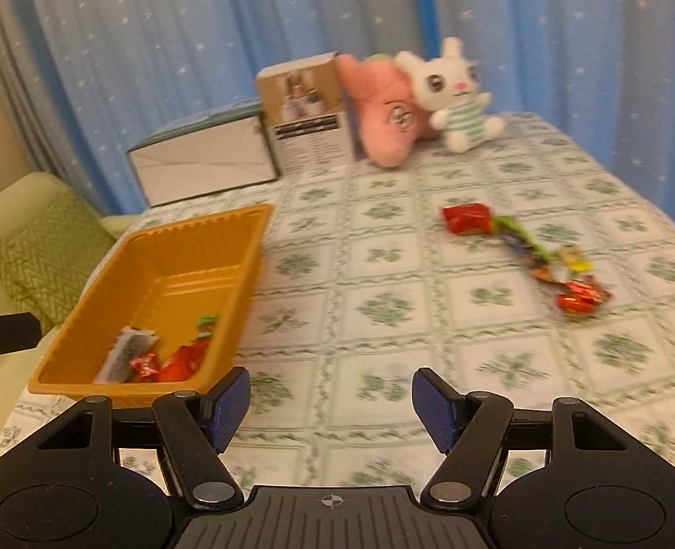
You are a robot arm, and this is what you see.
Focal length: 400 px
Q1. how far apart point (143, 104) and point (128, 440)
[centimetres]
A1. That's roughly 125.7 cm.

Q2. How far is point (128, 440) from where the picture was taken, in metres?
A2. Maybe 0.077 m.

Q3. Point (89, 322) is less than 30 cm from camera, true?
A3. no

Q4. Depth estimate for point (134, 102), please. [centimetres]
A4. It's about 106.5 cm away.

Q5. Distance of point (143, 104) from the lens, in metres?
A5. 1.060 m, roughly.

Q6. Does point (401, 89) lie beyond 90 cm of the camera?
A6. no

